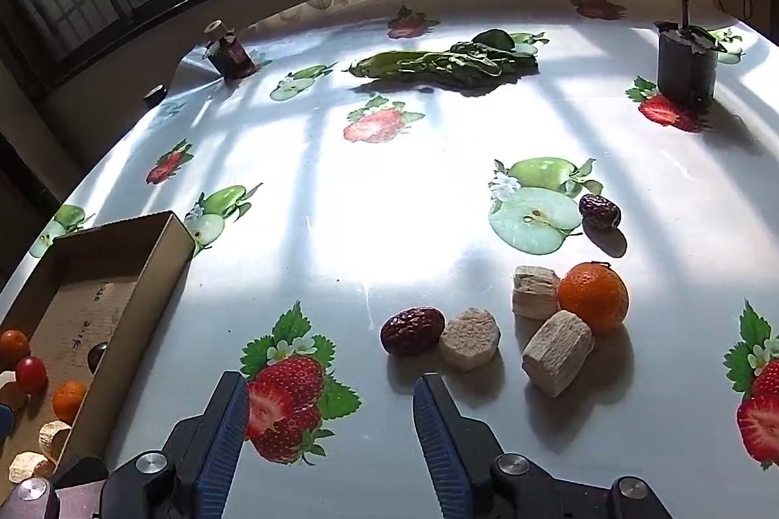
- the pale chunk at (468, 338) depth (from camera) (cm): 18
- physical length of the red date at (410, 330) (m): 0.03
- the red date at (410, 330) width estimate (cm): 2
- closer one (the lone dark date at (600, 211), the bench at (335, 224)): lone dark date
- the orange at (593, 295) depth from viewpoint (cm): 16
